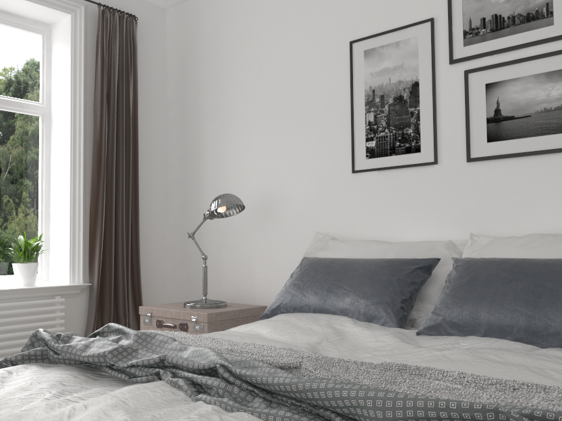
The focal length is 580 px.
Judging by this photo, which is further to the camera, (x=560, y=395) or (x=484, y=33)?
(x=484, y=33)

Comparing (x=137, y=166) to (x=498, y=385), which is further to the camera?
(x=137, y=166)

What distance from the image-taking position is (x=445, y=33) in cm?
316

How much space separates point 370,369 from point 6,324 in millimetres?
2865

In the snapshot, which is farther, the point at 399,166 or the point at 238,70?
the point at 238,70

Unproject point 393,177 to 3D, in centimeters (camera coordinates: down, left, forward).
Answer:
(-19, -64, 334)

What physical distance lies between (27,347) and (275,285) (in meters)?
1.95

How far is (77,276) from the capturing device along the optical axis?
13.3ft

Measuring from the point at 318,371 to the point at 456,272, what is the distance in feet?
3.77

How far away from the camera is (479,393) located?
4.56 feet

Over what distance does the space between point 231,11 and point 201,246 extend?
176 cm

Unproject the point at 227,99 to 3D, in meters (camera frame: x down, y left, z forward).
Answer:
(-0.81, 0.39, 4.25)

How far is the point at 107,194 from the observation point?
13.6 ft

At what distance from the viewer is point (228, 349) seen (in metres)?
1.98

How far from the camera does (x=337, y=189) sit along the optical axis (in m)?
3.58

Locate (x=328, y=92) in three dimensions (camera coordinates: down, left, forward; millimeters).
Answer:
(-747, -299, 3655)

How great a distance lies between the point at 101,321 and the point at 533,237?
2898 mm

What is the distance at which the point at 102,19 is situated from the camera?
4.20 m

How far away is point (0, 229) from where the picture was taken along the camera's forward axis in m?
3.99

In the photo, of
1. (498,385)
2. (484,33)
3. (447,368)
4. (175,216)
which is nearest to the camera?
(498,385)

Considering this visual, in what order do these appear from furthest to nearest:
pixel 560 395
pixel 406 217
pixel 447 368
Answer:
pixel 406 217, pixel 447 368, pixel 560 395

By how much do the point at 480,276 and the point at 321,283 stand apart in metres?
0.78

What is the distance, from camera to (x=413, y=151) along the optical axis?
10.7ft
